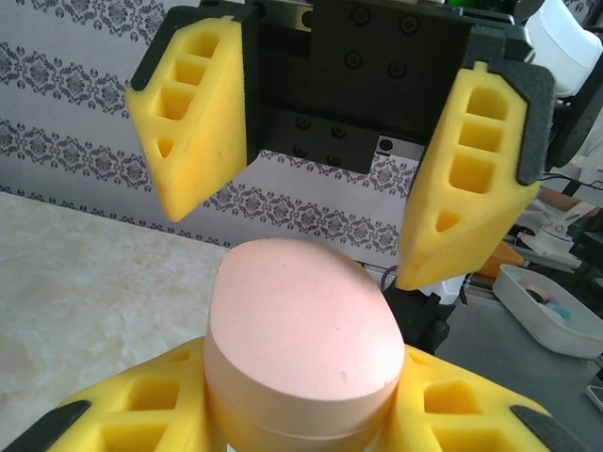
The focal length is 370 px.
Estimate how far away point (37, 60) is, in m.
0.632
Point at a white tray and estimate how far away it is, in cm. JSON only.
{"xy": [577, 336], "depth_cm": 69.6}
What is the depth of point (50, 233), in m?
0.588
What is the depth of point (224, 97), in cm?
11.9
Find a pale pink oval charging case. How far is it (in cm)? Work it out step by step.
Position in the image: (304, 346)
Edges: (204, 345), (403, 345)
Size in the image = 403 - 204 = 199 px
Actual size ≈ 3.8 cm
Distance = focal length * actual size / size in the image = 370 * 3.8 / 199 = 7.1 cm
